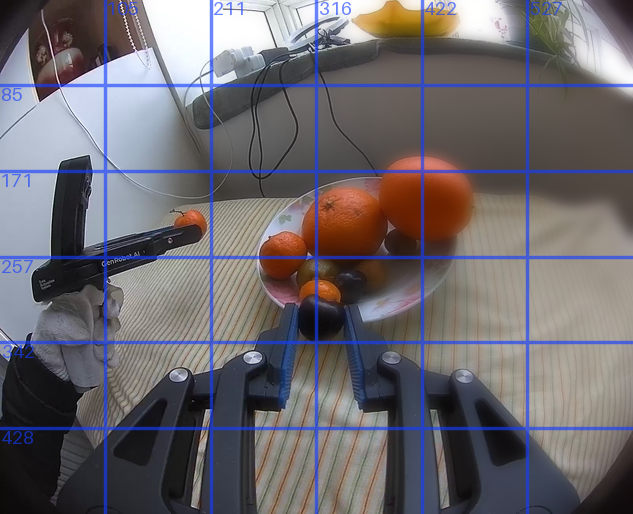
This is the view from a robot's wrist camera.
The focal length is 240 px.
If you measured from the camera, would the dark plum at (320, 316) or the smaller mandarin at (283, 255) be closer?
Going with the dark plum.
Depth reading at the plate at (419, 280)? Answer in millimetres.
Depth: 167 millimeters.
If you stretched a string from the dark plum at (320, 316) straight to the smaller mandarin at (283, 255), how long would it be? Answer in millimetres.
Roughly 78 millimeters in a straight line.
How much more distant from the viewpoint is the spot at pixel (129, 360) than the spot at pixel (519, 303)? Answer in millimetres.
The spot at pixel (129, 360) sits 59 millimeters further back.
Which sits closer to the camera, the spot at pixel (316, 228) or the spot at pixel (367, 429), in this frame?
The spot at pixel (367, 429) is nearer the lens.
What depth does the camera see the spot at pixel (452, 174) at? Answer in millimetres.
Maybe 143 millimeters.
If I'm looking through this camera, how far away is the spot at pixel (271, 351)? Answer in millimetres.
Its depth is about 83 millimeters.
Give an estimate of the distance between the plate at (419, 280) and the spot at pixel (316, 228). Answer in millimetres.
I get 89 millimeters.
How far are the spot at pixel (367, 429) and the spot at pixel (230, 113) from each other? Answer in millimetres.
Best guess: 542 millimeters.
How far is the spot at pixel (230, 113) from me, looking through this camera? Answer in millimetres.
I'd estimate 423 millimeters.
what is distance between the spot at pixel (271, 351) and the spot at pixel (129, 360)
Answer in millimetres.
261 millimeters
